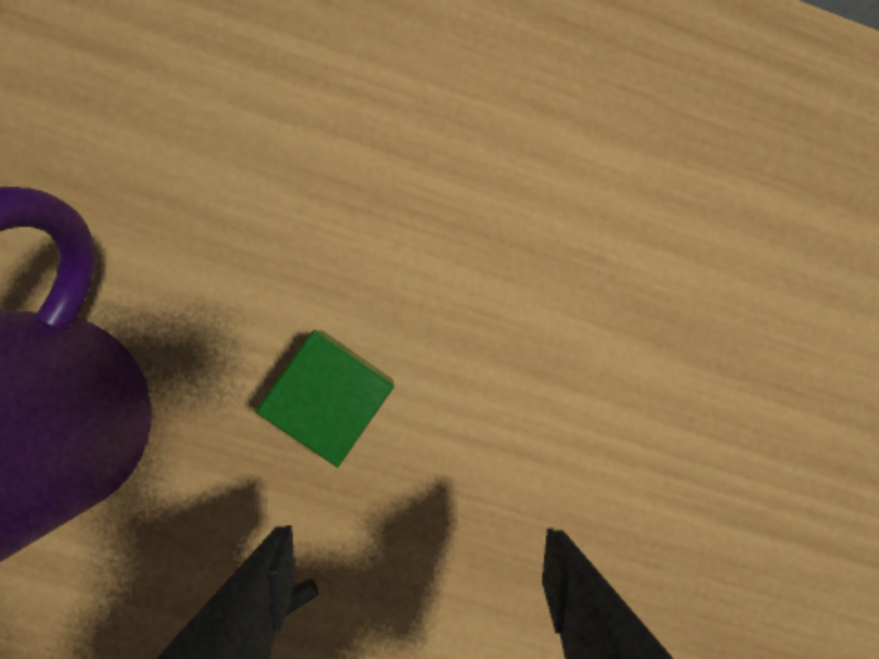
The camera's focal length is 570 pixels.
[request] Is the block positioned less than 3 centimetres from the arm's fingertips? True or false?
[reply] False.
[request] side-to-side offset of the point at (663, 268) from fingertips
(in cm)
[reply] Right by 9.5 centimetres.
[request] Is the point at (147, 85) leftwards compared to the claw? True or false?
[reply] True.
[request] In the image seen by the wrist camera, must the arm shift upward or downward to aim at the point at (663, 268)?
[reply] Up.
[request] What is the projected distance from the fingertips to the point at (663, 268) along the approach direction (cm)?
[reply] About 9.5 centimetres.
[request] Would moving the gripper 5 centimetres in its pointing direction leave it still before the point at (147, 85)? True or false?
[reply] True.
